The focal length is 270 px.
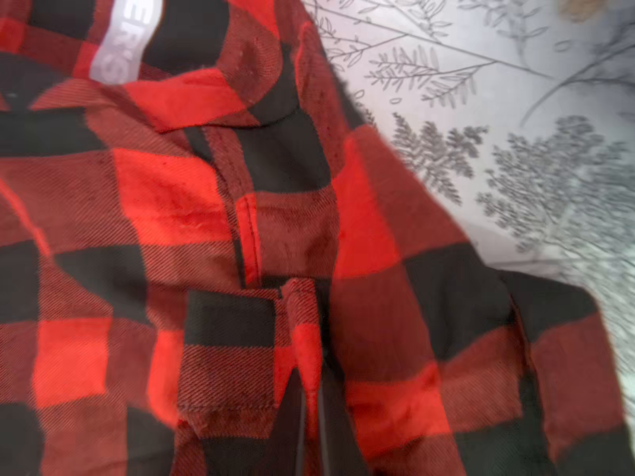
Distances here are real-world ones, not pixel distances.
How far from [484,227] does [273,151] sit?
98 millimetres

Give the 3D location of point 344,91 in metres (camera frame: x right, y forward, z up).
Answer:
(0.012, 0.123, 0.064)

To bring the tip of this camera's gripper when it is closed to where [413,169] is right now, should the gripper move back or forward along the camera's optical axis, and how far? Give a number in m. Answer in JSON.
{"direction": "forward", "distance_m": 0.027}

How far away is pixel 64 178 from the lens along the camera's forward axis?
0.290ft

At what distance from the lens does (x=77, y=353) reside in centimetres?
9.9

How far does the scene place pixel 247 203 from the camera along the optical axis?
109 mm

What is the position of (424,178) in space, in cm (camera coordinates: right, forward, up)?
(4.8, 12.2, 2.5)

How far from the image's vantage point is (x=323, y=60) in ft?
0.393

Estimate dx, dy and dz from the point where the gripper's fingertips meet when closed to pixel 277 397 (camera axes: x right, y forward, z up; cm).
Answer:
(-1.2, 0.5, -0.7)

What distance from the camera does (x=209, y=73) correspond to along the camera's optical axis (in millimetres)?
114

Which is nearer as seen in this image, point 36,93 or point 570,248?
point 36,93

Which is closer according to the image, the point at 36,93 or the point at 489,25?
the point at 36,93

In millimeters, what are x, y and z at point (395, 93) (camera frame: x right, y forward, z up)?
(36, 123, 63)

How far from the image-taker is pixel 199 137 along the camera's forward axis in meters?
0.107

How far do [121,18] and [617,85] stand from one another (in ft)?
0.736

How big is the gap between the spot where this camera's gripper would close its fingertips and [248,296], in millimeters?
38

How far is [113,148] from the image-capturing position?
9.2 centimetres

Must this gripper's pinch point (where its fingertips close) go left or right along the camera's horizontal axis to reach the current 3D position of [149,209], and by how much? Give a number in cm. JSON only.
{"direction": "left", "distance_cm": 5.8}

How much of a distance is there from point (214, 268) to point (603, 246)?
161mm

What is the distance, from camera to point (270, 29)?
4.69 inches

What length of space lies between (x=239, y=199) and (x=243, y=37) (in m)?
0.071

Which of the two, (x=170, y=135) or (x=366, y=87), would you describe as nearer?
(x=170, y=135)

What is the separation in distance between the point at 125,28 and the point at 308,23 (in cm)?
9.0

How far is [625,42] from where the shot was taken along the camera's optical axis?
112 mm

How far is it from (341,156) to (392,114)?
3.1cm
